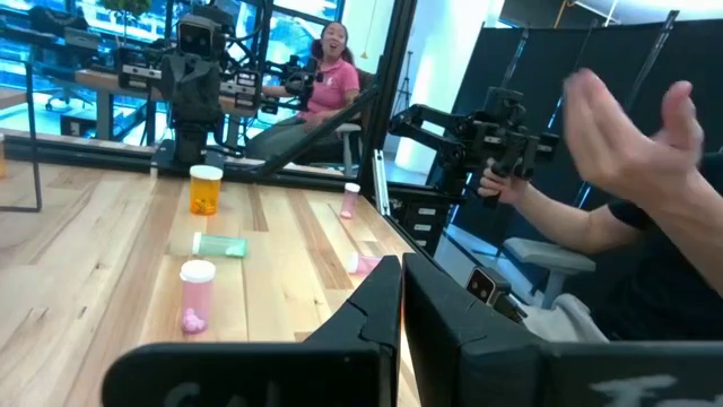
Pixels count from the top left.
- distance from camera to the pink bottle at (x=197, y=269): 31.6 centimetres.
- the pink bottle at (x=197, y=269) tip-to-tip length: 6.7 centimetres.
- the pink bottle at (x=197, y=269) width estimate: 2.4 centimetres.
